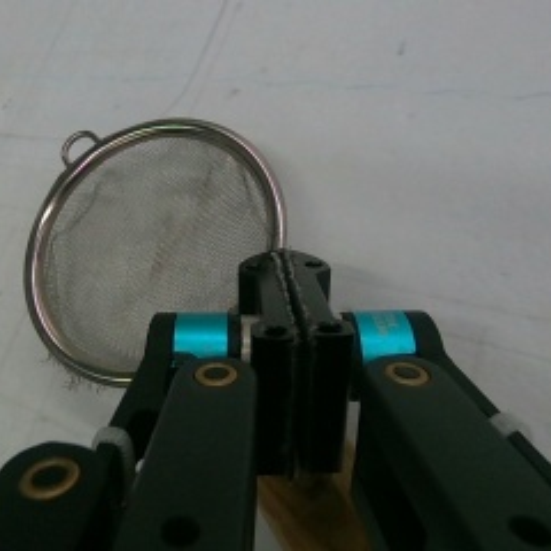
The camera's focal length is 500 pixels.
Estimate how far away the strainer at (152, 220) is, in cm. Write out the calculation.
Real size ≈ 7.2 cm
Edges: (30, 312), (252, 146)
Apparent size = √((252 - 30)² + (312 - 146)²) = 277 px
Distance from the camera = focal length · real size / apparent size = 500 · 7.2 / 277 = 13.0 cm
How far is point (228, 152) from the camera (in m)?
0.128
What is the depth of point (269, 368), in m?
0.073
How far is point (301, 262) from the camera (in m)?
0.092
